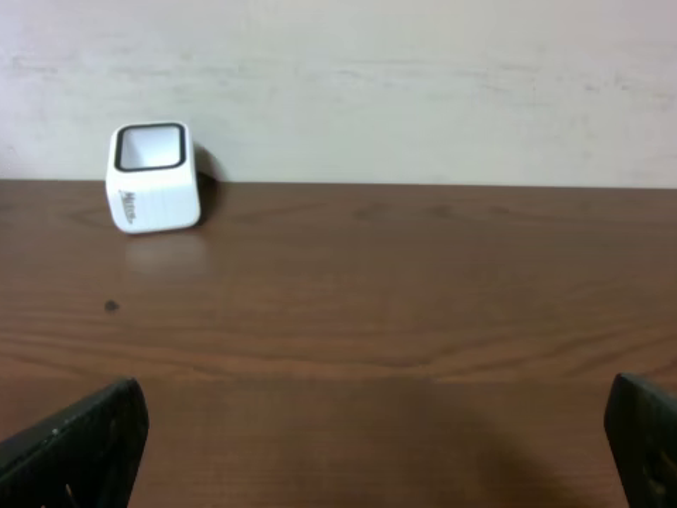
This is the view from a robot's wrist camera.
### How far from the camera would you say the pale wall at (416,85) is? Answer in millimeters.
Close to 537 millimeters.

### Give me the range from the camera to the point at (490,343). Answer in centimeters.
Around 34.3 centimeters.

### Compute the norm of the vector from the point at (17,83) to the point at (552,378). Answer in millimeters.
Close to 663 millimeters.

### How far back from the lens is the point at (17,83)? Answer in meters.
It's roughly 0.573 meters from the lens.

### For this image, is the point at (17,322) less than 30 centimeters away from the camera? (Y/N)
N.

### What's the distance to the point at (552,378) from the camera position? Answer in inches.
Close to 12.2 inches.

